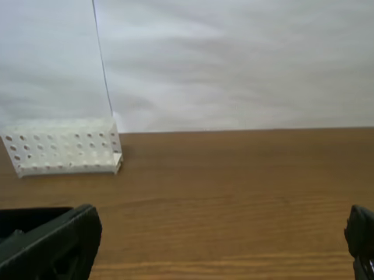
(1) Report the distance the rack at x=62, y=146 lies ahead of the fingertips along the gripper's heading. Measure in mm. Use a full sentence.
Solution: The forward distance from the fingertips along the tool axis to the rack at x=62, y=146 is 277 mm.
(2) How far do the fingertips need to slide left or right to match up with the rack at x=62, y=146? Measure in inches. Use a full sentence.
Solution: The off-center distance of the rack at x=62, y=146 from the gripper centerline is 11.8 in to the left.
